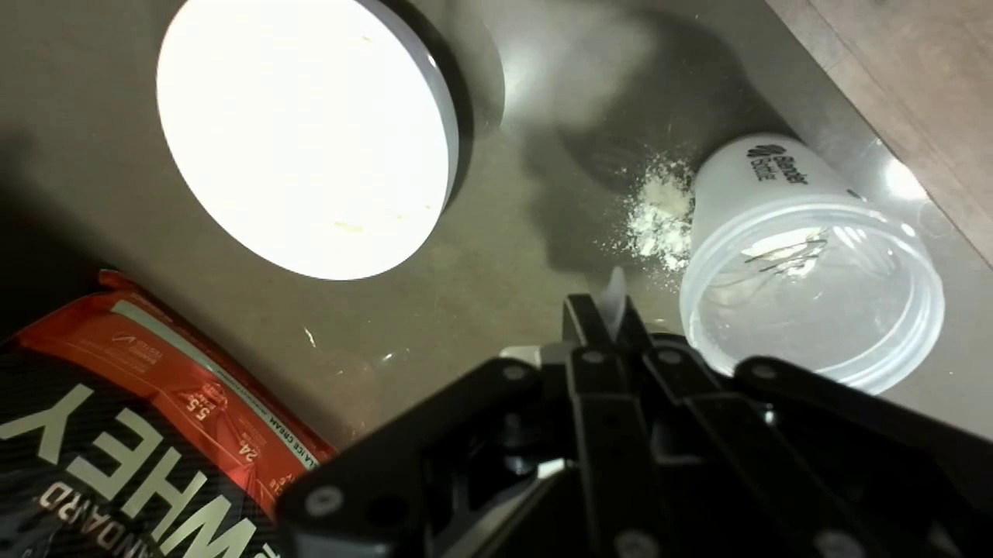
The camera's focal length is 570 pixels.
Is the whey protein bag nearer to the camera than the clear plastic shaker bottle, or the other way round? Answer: The closer one is the clear plastic shaker bottle.
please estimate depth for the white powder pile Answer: 347 millimeters, roughly.
